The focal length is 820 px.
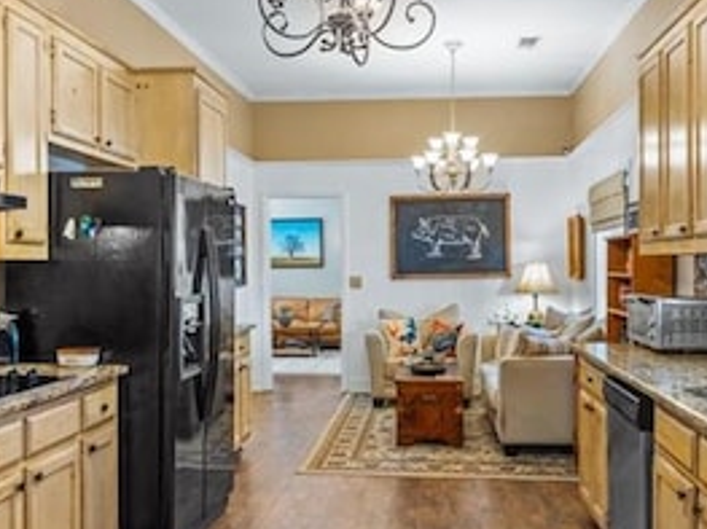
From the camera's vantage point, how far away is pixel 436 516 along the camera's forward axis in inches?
170

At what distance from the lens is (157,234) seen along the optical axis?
3.58 metres

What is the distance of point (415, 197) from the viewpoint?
27.9 ft

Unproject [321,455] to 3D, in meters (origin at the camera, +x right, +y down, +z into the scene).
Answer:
(-0.22, 1.34, 5.72)

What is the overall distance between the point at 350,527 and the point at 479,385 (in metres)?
3.31

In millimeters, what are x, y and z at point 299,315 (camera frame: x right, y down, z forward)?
(-789, 772, 12208)

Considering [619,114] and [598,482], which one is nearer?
[598,482]

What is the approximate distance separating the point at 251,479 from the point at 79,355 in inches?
76.9

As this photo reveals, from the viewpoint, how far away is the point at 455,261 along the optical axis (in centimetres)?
851

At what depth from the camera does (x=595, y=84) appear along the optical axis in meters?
7.01

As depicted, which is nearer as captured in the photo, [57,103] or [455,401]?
[57,103]

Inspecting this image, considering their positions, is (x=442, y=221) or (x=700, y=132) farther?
(x=442, y=221)

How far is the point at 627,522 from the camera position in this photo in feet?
10.5

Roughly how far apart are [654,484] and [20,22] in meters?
2.99

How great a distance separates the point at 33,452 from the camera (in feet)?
9.28

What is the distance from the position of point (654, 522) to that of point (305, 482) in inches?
102

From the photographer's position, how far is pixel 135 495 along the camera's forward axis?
3604mm

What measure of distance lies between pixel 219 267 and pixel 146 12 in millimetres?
2121

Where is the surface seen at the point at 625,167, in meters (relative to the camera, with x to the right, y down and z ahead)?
(1.98, -0.70, 5.91)

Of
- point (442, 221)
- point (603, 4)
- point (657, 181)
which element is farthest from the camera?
point (442, 221)

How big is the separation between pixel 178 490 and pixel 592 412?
6.59 feet

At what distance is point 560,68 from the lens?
7.33 m

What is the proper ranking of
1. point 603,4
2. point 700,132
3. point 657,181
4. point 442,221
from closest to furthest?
point 700,132
point 657,181
point 603,4
point 442,221
